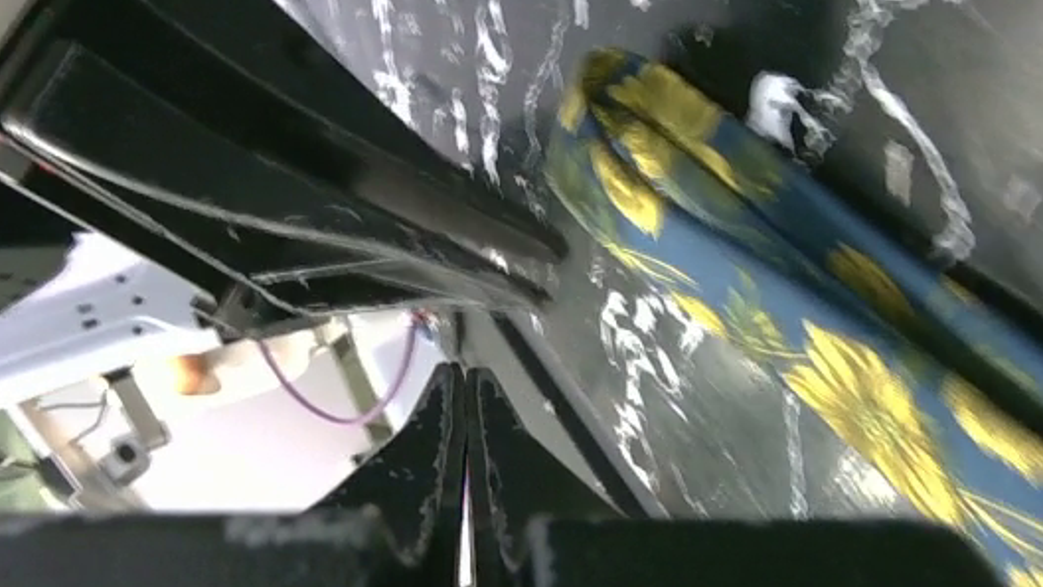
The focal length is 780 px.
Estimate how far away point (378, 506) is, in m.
0.079
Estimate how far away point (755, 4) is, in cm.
17.4
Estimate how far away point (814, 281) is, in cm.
16.0
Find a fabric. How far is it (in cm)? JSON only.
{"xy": [872, 335], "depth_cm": 15.0}
